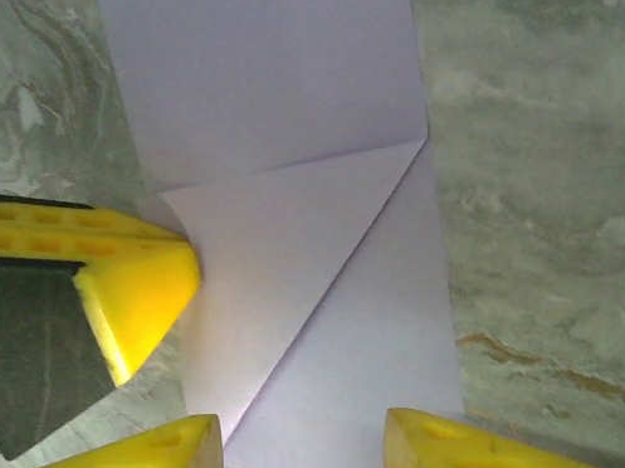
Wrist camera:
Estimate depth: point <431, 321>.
10.4 cm

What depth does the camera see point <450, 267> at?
9.9 cm

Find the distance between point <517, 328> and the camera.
9.3 cm

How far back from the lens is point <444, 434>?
8.0 cm

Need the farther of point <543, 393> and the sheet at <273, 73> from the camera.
The sheet at <273, 73>

